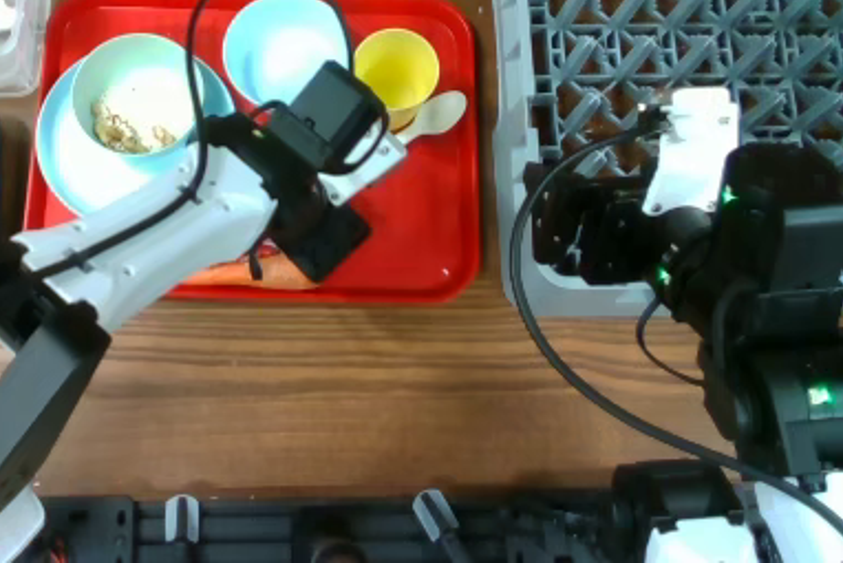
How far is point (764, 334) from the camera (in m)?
0.534
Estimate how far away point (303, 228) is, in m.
0.749
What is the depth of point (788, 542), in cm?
49.5
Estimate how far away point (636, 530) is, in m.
0.692
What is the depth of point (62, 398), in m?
0.442
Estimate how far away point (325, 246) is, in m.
0.789
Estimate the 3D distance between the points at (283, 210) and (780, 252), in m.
0.280
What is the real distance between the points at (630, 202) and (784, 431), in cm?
17.9
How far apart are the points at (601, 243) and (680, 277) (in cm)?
5.3
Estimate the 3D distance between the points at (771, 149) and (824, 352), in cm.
11.2
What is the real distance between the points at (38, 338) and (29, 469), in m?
0.081
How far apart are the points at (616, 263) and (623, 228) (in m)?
0.027
